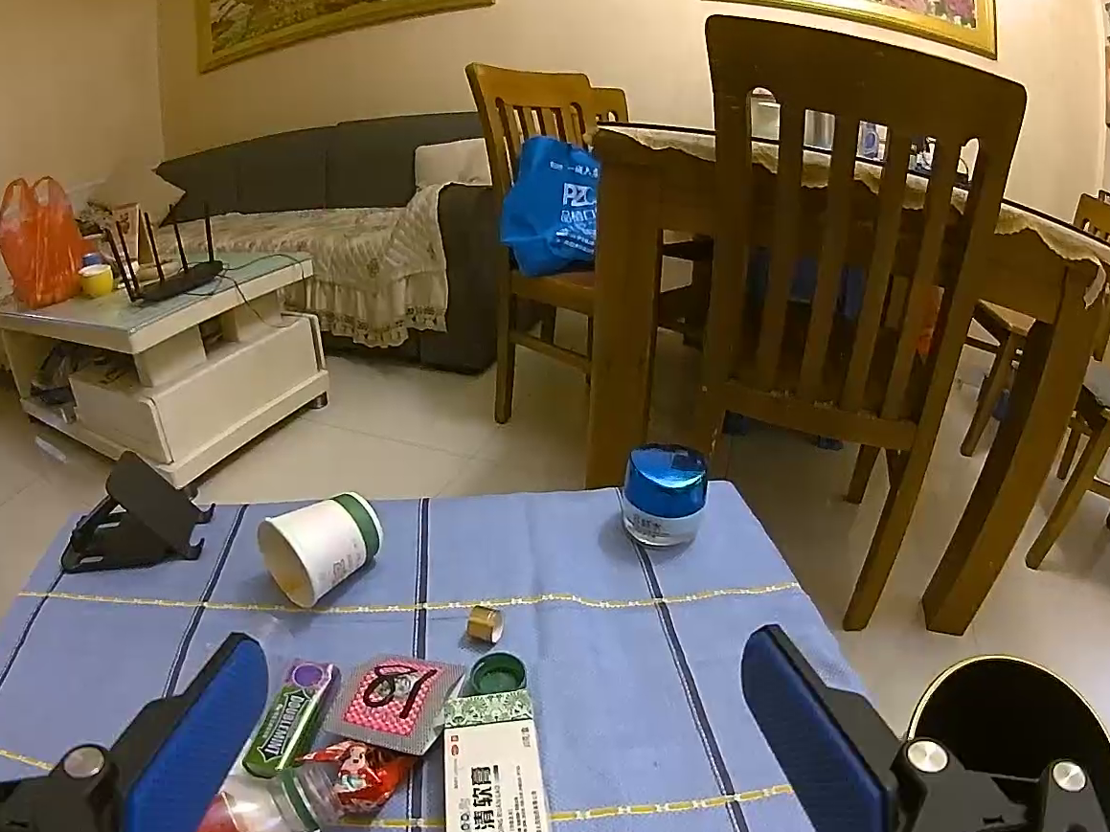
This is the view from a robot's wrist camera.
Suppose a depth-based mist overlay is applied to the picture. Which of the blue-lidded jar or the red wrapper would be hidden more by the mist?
the blue-lidded jar
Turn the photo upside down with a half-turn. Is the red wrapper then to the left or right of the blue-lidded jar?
right
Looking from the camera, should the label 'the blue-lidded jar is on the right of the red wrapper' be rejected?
no
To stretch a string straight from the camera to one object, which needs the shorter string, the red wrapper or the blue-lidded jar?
the red wrapper
